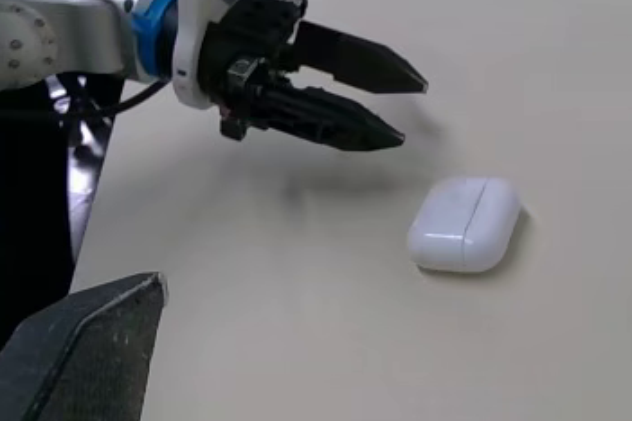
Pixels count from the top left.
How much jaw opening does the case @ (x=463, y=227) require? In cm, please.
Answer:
4.6 centimeters.
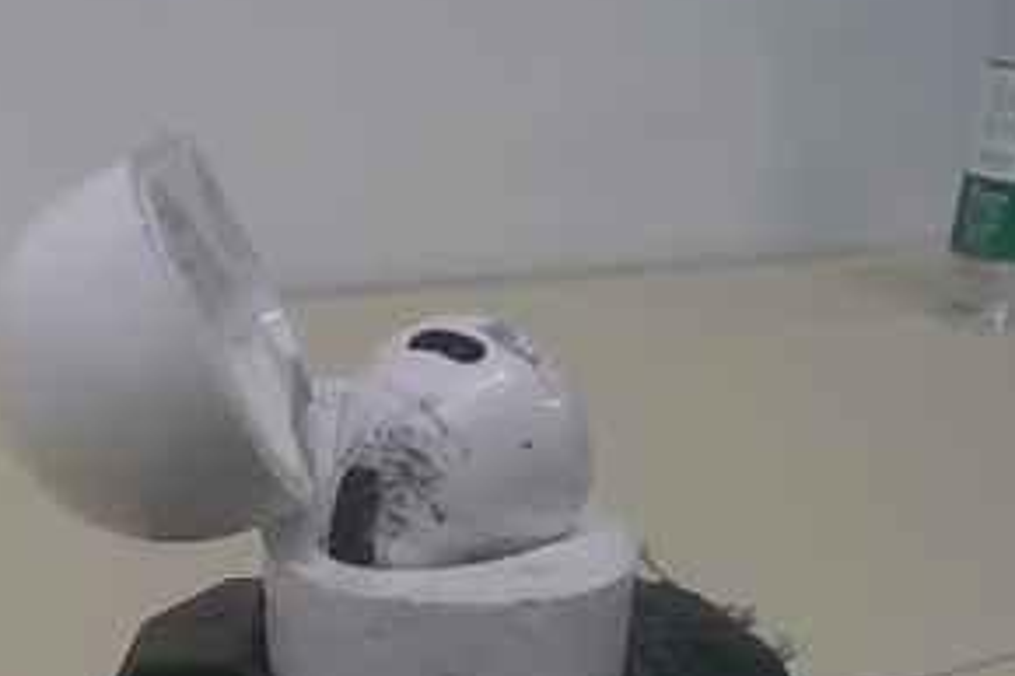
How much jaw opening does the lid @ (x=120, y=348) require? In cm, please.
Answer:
1.8 centimeters.
